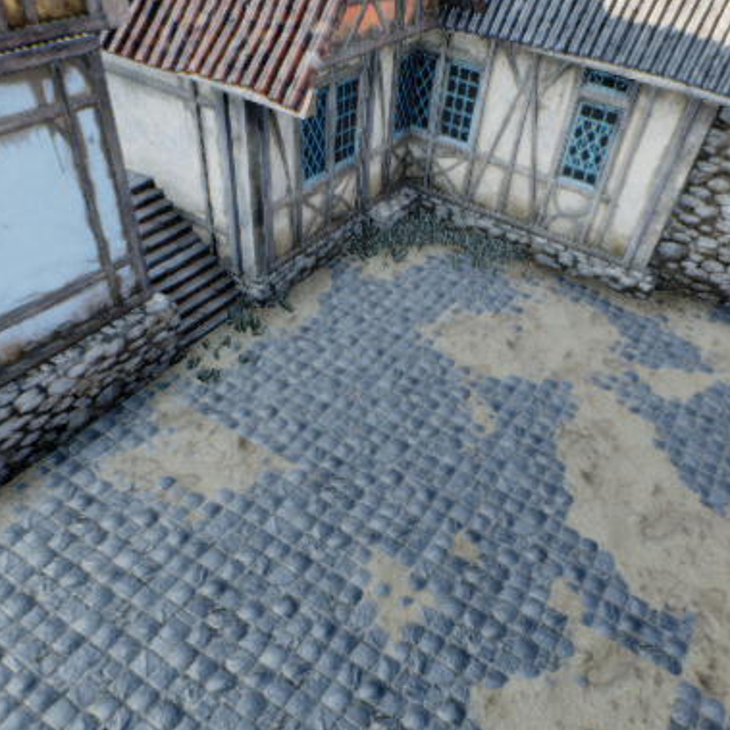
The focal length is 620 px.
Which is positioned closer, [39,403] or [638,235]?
[39,403]

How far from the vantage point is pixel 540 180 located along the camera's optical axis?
456 inches

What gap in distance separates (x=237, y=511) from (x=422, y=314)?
487 centimetres

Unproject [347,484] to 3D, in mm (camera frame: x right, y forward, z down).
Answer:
(-202, 7614, 1541)

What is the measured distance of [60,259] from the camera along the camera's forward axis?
7.27 metres

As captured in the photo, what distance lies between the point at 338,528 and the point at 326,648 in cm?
148

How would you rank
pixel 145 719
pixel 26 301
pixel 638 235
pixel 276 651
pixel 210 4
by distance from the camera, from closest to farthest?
pixel 145 719, pixel 276 651, pixel 26 301, pixel 210 4, pixel 638 235

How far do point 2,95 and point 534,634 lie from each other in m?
7.32

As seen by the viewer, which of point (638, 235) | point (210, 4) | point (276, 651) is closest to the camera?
point (276, 651)

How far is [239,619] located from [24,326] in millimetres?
4024

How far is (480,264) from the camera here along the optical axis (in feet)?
38.5

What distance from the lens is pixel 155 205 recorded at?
10.1m

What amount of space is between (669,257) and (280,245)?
691 cm

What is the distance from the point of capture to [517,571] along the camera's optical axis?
6.77 metres

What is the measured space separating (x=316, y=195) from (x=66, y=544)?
669 cm

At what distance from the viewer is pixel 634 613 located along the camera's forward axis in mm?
6431

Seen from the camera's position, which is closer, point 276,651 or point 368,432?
point 276,651

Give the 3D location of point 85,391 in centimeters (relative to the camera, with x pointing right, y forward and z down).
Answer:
(-344, 786, 40)

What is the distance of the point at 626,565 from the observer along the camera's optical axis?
22.7 feet

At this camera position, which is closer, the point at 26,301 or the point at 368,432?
the point at 26,301

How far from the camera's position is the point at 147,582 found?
6.40 m

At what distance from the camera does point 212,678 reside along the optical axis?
563 centimetres

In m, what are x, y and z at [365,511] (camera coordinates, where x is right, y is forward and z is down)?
(0.01, 7.30, 1.81)
